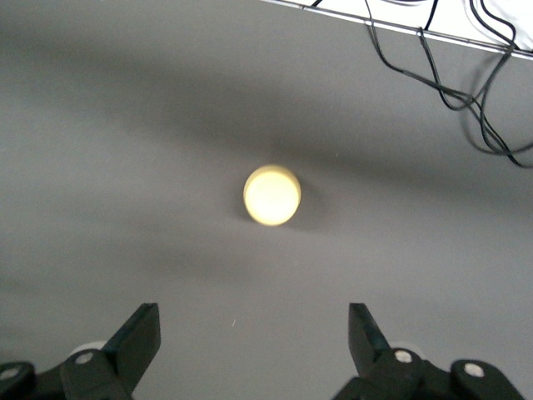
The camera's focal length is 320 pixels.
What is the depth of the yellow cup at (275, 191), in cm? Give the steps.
Physical size ≈ 6.6 cm
Endpoints: (250, 216), (293, 174)
Size in pixels = sqrt((293 - 250)^2 + (216 - 174)^2) = 60 px
Depth = focal length * physical size / size in pixels = 320 * 6.6 / 60 = 35.2 cm
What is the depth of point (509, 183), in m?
0.436
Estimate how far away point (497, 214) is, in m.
0.440
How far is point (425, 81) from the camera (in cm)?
42.2
